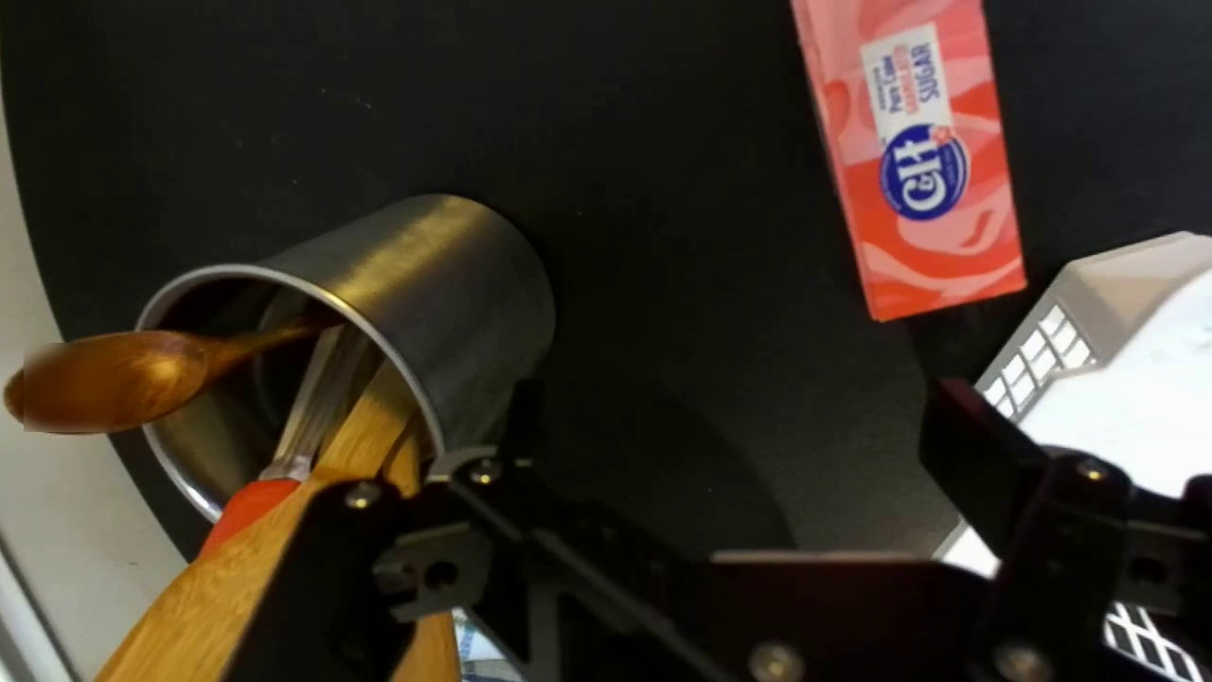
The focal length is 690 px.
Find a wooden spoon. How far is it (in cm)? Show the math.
Location: (113, 380)
Edges: (168, 331), (177, 409)
Size in the image = √((177 - 168)² + (409 - 331)²) = 79 px
Actual size ≈ 3.0 cm
Distance from the camera = focal length · actual size / size in the image = 690 · 3.0 / 79 = 26.2 cm
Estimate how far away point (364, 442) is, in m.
0.273
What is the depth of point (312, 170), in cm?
40.7
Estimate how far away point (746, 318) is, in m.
0.380
